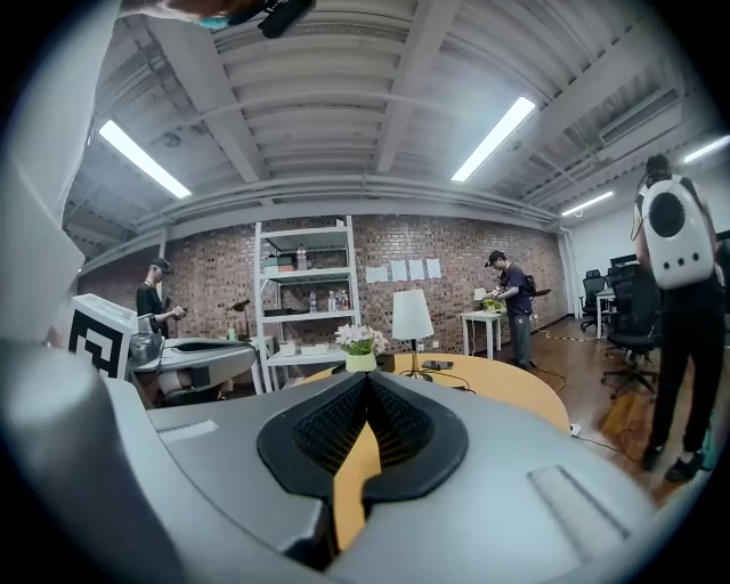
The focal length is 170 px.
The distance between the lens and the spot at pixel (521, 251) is 2.822 m.
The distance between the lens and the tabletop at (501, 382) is 0.492 m.
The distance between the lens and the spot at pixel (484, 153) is 1.197 m.
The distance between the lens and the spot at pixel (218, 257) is 2.016 m.
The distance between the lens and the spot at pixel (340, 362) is 2.108 m.
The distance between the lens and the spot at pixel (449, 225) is 2.576 m.
